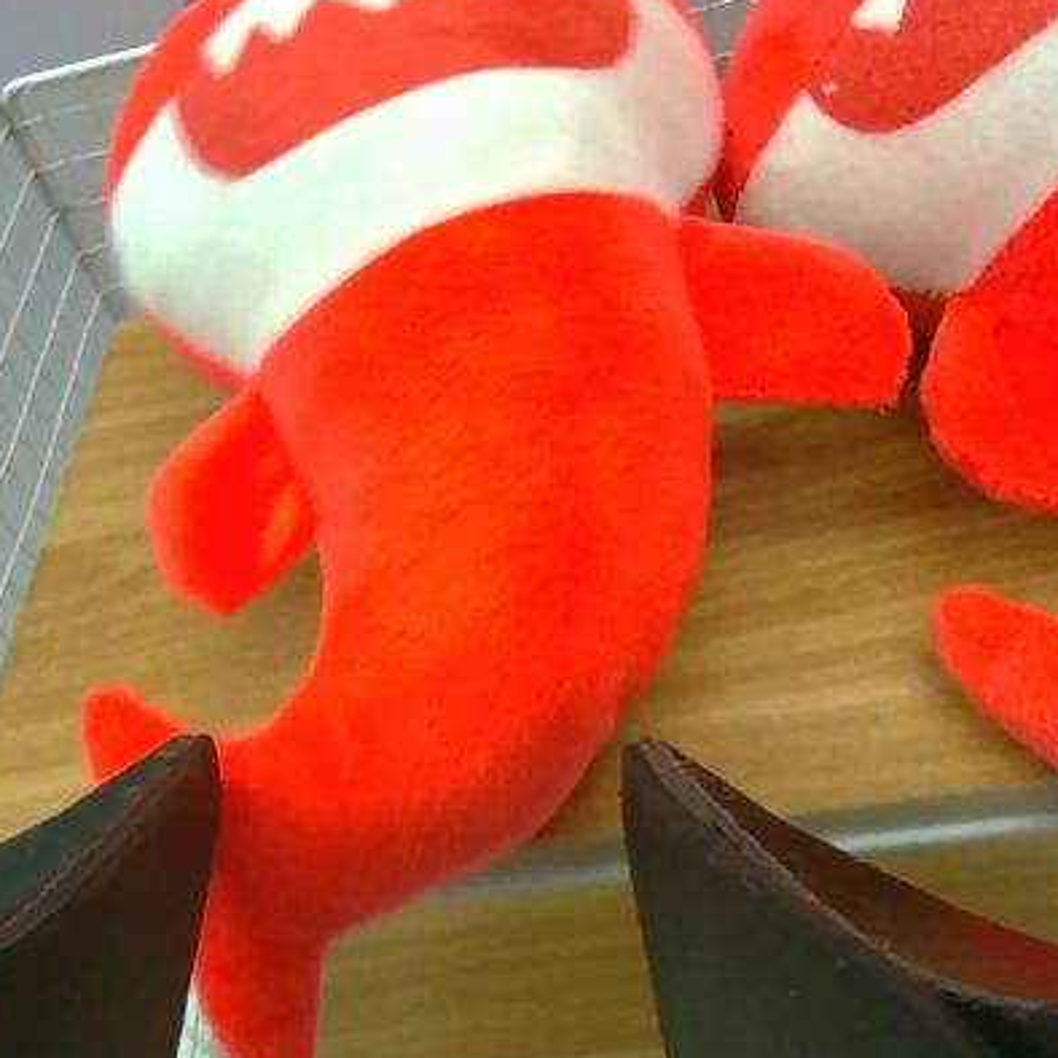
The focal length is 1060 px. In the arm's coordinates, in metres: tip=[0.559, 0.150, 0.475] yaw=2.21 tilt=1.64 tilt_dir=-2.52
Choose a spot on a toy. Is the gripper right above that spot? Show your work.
Toy: at (1032, 140)
Going straight down, the gripper lands at: (414, 755)
Gap right in the picture ≈ 0.105 m
Gap up in the picture ≈ 0.073 m
Picture right, in the arm's axes = (cos(yaw), sin(yaw)) = (cos(2.21), sin(2.21)) = (-0.597, 0.803)
Picture up, in the arm's axes = (-sin(yaw), cos(yaw)) = (-0.803, -0.597)
Move = gap right × picture right + gap up × picture up = 0.105 × (-0.597, 0.803) + 0.073 × (-0.803, -0.597) = (-0.121, 0.041) m
Goal = tip + move = (0.559, 0.150) + (-0.121, 0.041) = (0.438, 0.191) m
Length of the move = √((-0.121)² + 0.041²) = 0.128 m
Lined up (within 0.02 m)? 0.128 ≥ 0.02, so no
